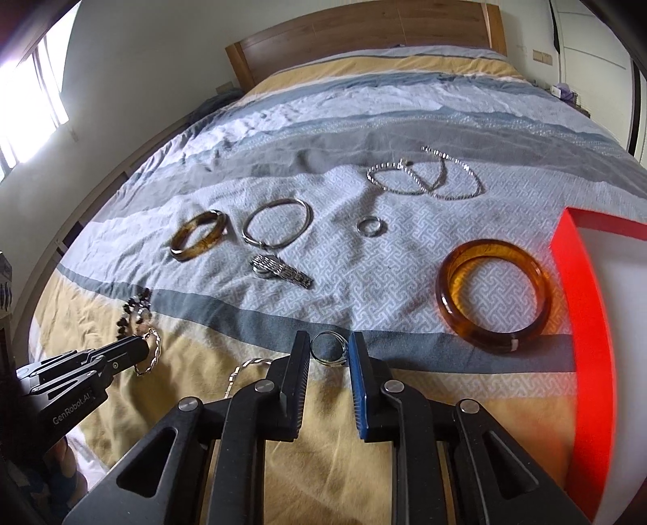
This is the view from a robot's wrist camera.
Prompt: Along the optical axis, what's the offset from the spot near column 279, row 269 to point column 217, row 124 (centimeters)?
Response: Approximately 67.7 cm

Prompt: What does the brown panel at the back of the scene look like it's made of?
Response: Wood

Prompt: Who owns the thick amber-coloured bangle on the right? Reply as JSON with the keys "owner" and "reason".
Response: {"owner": null, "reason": "The photo doesn't show who the bangle belongs to."}

Prompt: is the camera less than 40 cm away from point column 339, row 179
Response: Yes

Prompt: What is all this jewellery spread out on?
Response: A bed with a striped cover

Prompt: Ranking point column 300, row 398 and point column 164, row 288 by distance from the camera, which comes out farther?
Response: Point column 164, row 288

Prompt: Compute the depth of point column 177, row 180 in camera coordinates. Give it in centimeters.
Response: Approximately 45.4 cm

